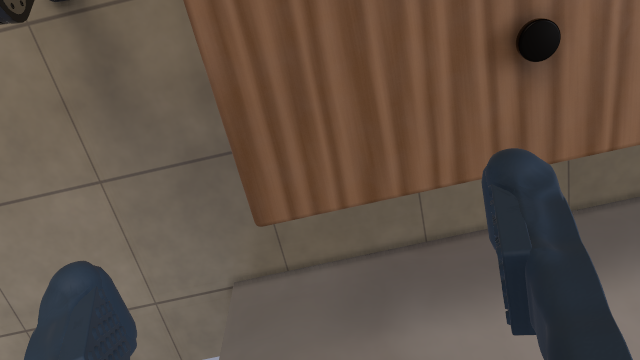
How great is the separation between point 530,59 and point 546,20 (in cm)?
5.5

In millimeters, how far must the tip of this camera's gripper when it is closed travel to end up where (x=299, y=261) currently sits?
1608

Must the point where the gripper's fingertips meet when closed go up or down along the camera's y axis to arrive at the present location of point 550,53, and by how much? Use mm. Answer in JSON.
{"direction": "up", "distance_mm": 200}

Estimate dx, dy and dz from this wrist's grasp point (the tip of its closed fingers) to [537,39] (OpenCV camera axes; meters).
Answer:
(0.312, -0.217, 0.550)

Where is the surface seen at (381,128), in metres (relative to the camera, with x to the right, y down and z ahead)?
(0.097, -0.081, 0.766)

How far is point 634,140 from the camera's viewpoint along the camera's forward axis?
79.4cm

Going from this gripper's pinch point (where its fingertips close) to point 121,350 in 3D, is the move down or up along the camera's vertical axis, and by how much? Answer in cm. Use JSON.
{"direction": "down", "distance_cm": 2.3}

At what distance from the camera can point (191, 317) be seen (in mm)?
1799

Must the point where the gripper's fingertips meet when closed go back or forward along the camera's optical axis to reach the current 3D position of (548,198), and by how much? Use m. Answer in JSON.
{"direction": "back", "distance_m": 0.027}

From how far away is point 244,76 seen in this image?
72.3cm

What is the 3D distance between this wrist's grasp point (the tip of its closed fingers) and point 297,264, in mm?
1615

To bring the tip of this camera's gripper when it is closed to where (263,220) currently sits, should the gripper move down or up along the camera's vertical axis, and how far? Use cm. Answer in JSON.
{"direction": "down", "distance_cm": 5.0}

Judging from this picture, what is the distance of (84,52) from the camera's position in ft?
4.567

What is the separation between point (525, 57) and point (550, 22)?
55mm

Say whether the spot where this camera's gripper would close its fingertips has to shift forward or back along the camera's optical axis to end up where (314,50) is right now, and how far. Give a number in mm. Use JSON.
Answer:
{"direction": "forward", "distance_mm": 578}

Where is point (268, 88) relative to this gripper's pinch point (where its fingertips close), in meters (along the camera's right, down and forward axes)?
(-0.072, -0.157, 0.598)

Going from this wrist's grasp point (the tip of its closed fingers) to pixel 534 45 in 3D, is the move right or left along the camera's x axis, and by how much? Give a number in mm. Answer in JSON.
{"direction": "right", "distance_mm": 309}

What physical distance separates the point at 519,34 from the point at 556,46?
5.6 centimetres

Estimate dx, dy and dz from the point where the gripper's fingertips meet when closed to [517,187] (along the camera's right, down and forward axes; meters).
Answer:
(0.051, -0.017, -0.024)

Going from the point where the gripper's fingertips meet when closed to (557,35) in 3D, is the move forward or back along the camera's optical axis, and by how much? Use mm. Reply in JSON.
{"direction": "forward", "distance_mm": 548}
